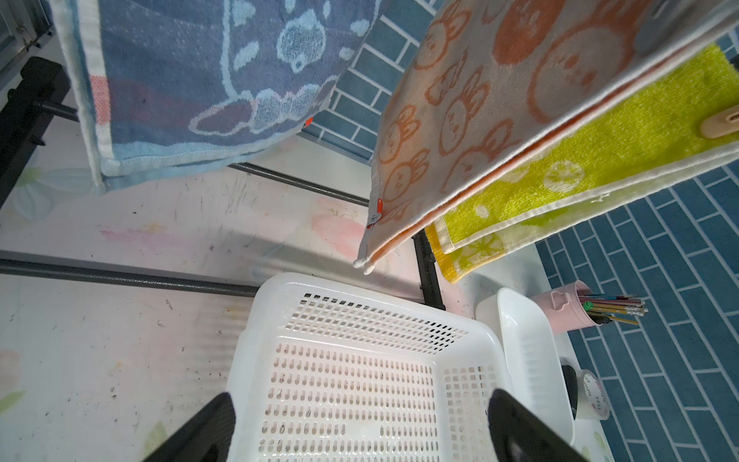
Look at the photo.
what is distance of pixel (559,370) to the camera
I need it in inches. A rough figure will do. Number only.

19

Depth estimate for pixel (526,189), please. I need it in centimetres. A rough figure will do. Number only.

22

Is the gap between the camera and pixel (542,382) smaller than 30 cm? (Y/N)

N.

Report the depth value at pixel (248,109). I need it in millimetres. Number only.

197

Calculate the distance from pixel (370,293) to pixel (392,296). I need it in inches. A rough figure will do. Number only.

1

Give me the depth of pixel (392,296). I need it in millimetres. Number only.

310

